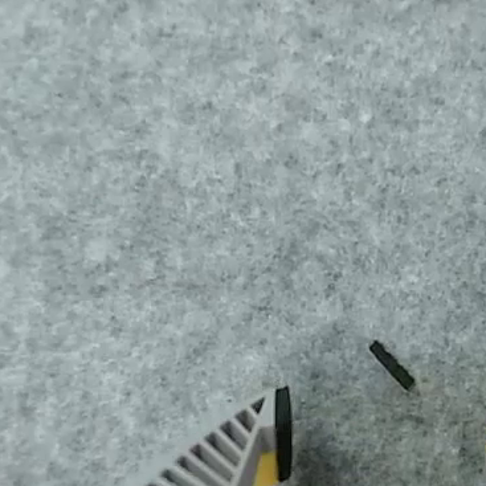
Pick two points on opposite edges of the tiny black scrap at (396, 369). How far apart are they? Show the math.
True span ≈ 1.3 cm
Endpoints: (372, 343), (412, 387)
Span in pixels = √((412 - 372)² + (387 - 343)²) = 59 px
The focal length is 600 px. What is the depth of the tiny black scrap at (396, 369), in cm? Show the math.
Depth = focal length × true span / span in pixels = 600 × 1.3 / 59 = 13.2 cm
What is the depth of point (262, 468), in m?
0.111
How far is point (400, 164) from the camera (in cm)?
13.9
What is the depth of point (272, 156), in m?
0.138
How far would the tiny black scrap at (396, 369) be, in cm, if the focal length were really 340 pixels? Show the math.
Depth = focal length × true span / span in pixels = 340 × 1.3 / 59 = 7.5 cm
